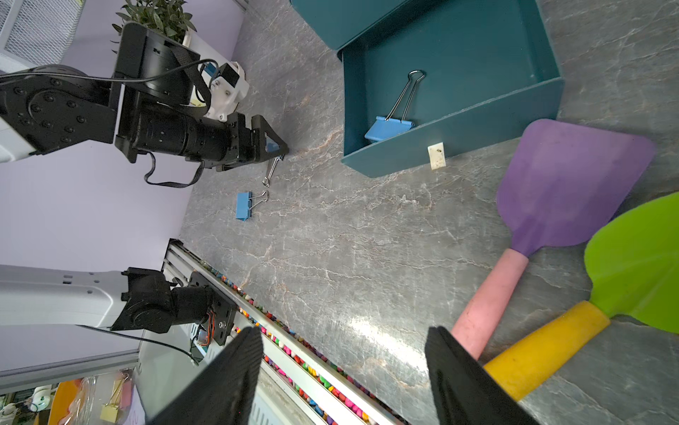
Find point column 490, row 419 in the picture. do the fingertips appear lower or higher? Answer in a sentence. The fingertips are higher in the picture.
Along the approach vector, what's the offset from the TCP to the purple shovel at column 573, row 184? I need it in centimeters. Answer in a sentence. In the pointing direction, the distance still to close between the jaws and the purple shovel at column 573, row 184 is 10.6 centimetres.
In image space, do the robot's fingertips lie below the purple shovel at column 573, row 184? Yes.
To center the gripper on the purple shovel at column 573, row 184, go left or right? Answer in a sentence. Relative to my fingers, the purple shovel at column 573, row 184 is on my right.
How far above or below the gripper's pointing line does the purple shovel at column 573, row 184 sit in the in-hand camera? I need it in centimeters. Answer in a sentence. To line the gripper up with the purple shovel at column 573, row 184 in its own frame, it must move 2.2 centimetres up.
